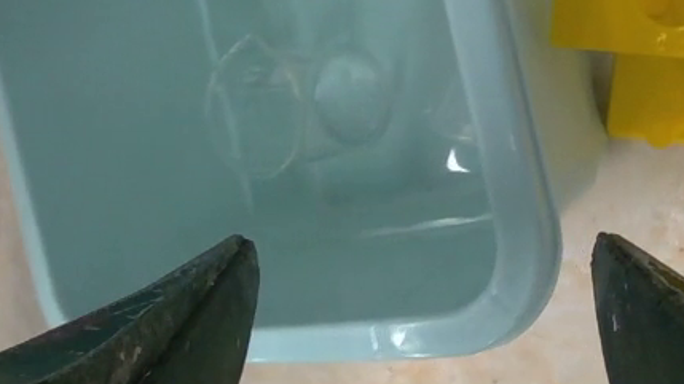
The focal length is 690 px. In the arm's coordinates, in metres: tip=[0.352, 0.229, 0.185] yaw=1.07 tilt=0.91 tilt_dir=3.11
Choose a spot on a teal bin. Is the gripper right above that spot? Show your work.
Teal bin: at (182, 90)
Where the gripper would land: (626, 173)
Gap right in the image ≈ -0.198 m
Gap up in the image ≈ 0.034 m
Image right, in the arm's axes = (cos(yaw), sin(yaw)) = (cos(1.07), sin(1.07)) = (0.480, 0.877)
Image up, in the arm's axes = (-sin(yaw), cos(yaw)) = (-0.877, 0.480)
Move = gap right · image right + gap up · image up = -0.198 · (0.480, 0.877) + 0.034 · (-0.877, 0.480) = (-0.125, -0.157) m
Target = tip + move = (0.352, 0.229) + (-0.125, -0.157) = (0.227, 0.072) m
Length of the move = √((-0.125)² + (-0.157)²) = 0.201 m
Lined up (within 0.02 m)? 0.201 ≥ 0.02, so no
